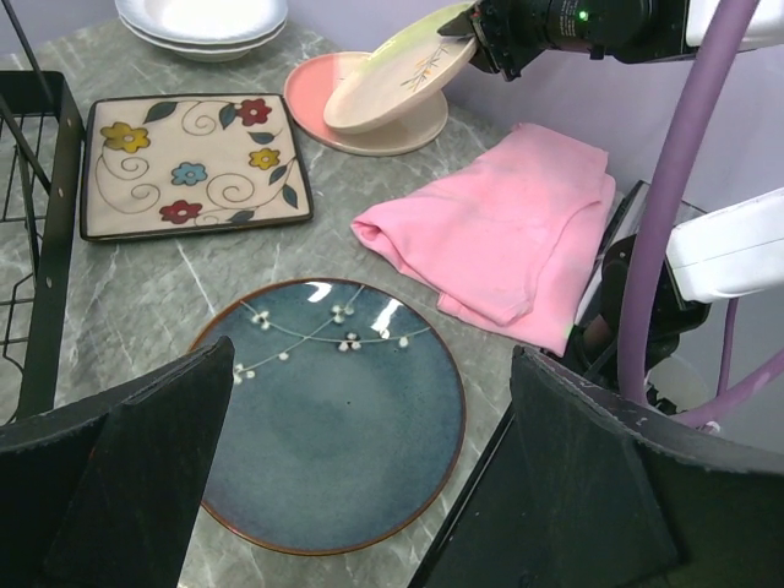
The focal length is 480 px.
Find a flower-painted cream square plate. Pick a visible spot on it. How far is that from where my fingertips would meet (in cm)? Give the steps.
Where the fingertips would meet: pixel (371, 354), depth: about 14.9 cm
Flower-painted cream square plate: pixel (194, 162), depth: about 50.6 cm
Ahead = object depth - fingertip depth = 50.6 - 14.9 = 35.7 cm
Right of the fingertips: about -20.2 cm
Down from the fingertips: about -16.1 cm
Total distance = sqrt(ahead^2 + right^2 + down^2) = sqrt(35.7^2 + (-20.2)^2 + (-16.1)^2) = 44.1 cm
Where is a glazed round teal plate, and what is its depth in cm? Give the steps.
Position in the image: (341, 437)
Edges: (323, 280), (340, 551)
Size in the image = sqrt((340 - 323)^2 + (551 - 280)^2) = 272 px
Actual size: about 20.9 cm
Depth = focal length * actual size / size in the image = 480 * 20.9 / 272 = 36.9 cm
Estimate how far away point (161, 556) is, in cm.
10.3
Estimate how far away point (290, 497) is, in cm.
32.4
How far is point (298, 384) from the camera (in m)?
0.375
